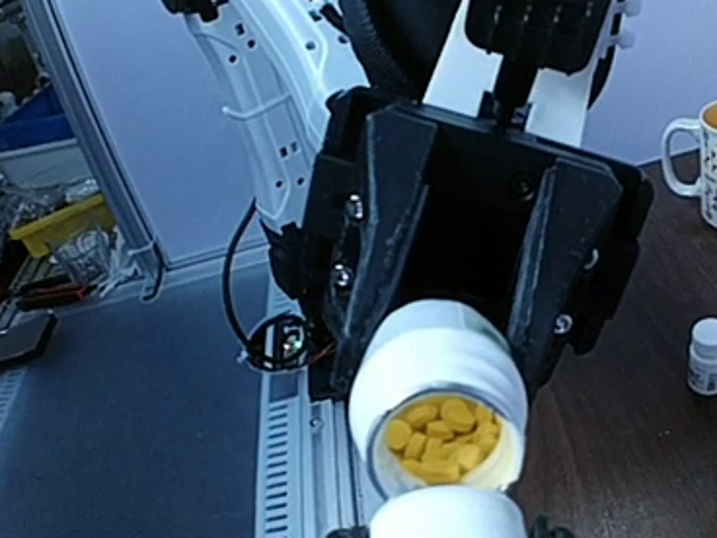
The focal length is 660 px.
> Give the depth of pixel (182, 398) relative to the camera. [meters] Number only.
0.644
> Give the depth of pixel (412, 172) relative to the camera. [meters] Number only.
0.158
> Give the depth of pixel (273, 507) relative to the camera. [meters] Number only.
0.508
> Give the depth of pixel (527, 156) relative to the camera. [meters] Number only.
0.176
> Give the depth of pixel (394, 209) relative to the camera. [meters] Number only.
0.149
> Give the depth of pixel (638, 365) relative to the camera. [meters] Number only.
0.515
